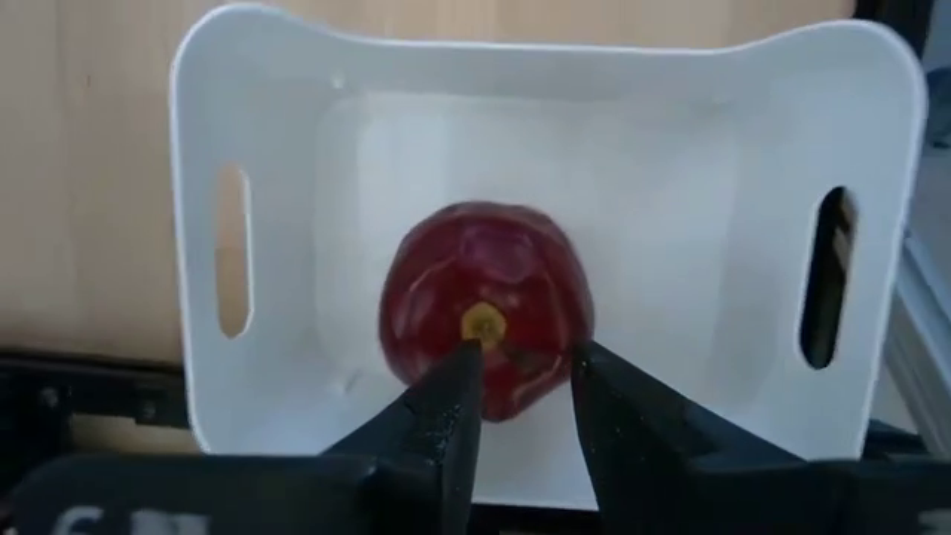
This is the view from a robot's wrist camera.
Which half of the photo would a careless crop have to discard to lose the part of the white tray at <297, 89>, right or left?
left

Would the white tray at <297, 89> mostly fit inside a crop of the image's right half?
no

